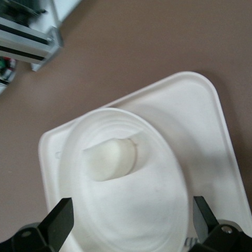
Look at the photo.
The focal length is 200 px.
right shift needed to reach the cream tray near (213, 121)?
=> Yes
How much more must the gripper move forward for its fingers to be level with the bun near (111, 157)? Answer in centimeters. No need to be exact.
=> 8 centimeters
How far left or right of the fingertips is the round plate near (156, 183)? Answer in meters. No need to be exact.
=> Right: 0.02 meters
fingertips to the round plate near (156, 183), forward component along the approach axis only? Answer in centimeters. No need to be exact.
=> 7 centimeters
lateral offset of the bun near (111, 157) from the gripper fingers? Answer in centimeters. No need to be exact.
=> Left: 3 centimeters
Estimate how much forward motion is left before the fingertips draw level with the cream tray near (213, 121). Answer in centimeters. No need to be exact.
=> 4 centimeters
